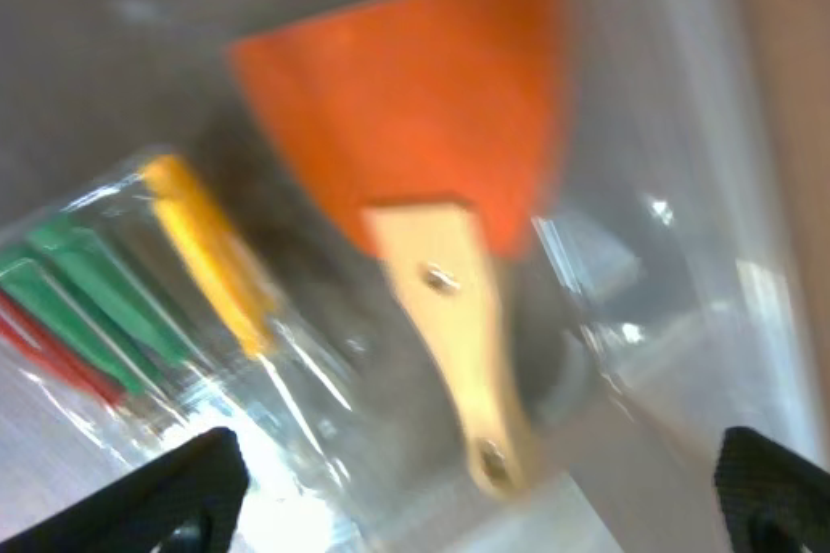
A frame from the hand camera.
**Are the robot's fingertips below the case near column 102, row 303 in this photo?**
Yes.

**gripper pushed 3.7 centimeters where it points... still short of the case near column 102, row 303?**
yes

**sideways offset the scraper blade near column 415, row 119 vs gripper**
1.7 centimeters left, approximately.

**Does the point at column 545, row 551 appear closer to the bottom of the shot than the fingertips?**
Yes.

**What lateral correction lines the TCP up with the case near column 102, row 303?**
Approximately 12.0 centimeters left.

